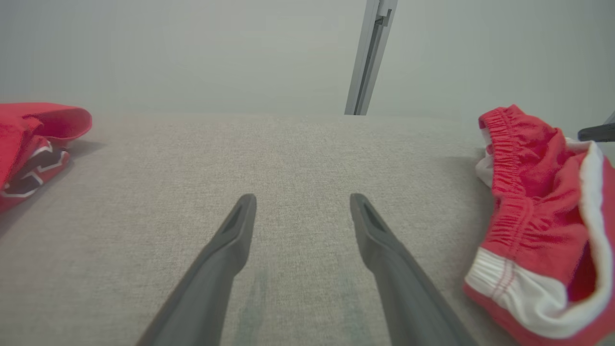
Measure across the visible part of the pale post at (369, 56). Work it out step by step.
True size ≈ 6.8 cm
Edges: (356, 53), (381, 60)
Size in the image = sqrt((381 - 356)^2 + (60 - 53)^2) = 26 px
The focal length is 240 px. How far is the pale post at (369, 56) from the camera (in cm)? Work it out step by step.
Distance = focal length * true size / size in the image = 240 * 6.8 / 26 = 62.8 cm
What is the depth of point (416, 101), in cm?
68.6
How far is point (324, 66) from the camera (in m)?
0.591
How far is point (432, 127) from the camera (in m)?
0.344
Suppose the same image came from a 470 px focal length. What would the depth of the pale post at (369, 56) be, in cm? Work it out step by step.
Distance = focal length * true size / size in the image = 470 * 6.8 / 26 = 122.9 cm
